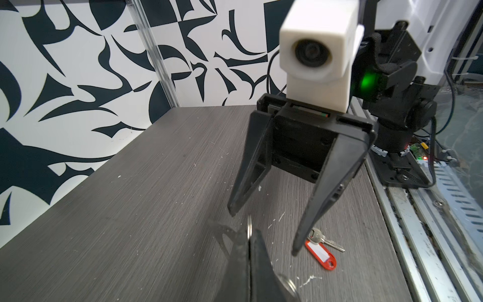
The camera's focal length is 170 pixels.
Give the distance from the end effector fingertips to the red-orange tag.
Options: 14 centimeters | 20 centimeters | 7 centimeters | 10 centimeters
20 centimeters
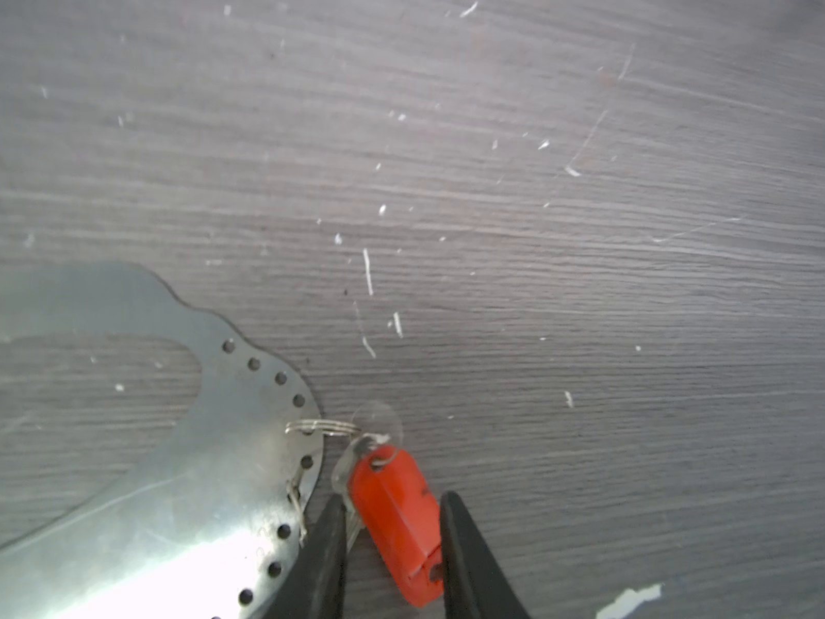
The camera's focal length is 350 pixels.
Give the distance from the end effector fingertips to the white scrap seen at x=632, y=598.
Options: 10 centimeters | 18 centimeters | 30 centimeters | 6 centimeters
10 centimeters
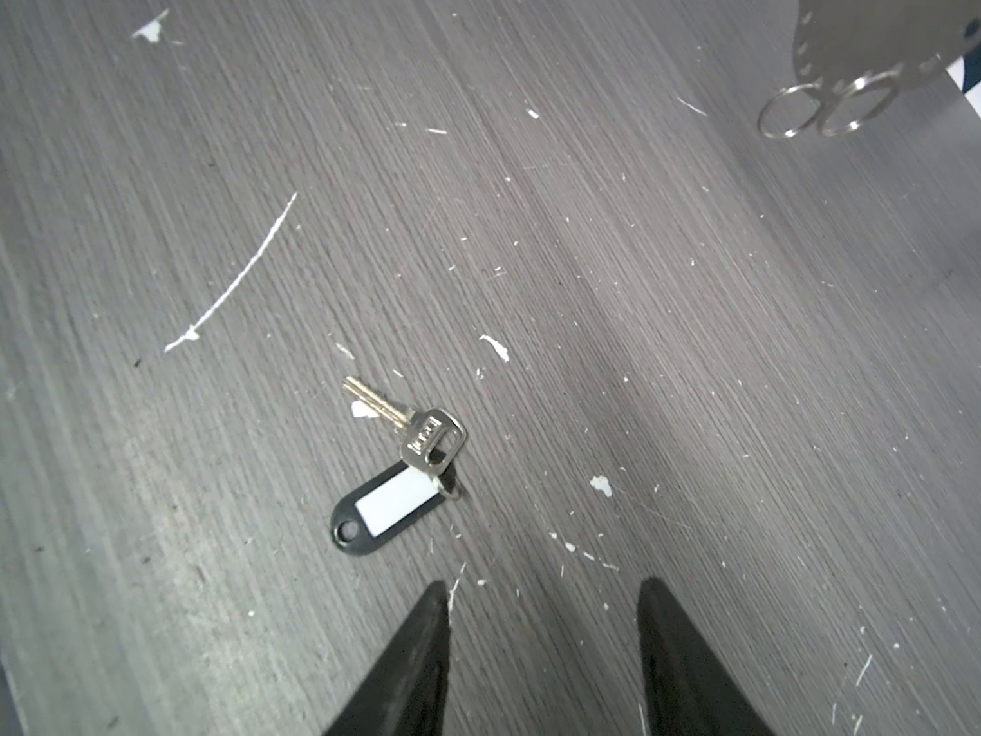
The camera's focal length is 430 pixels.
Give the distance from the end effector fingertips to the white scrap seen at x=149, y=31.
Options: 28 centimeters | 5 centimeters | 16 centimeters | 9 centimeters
28 centimeters
